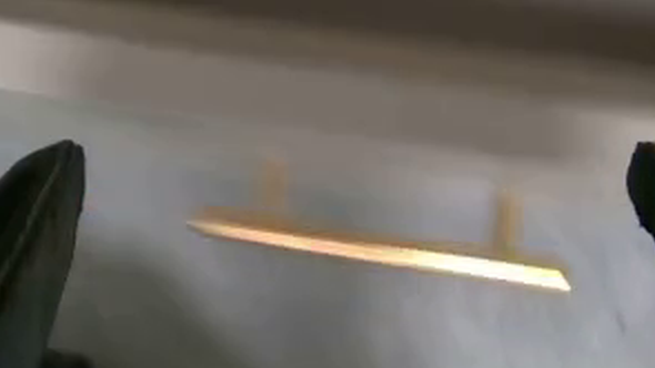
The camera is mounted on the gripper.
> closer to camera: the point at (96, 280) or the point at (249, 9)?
The point at (249, 9).
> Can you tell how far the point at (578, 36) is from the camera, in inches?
14.0 in.
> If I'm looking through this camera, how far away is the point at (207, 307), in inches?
26.8 in.
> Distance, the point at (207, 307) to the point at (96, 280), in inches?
4.3 in.
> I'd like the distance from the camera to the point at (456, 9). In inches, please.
14.0 in.
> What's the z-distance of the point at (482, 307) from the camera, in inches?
26.2 in.
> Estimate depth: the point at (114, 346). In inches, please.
26.9 in.
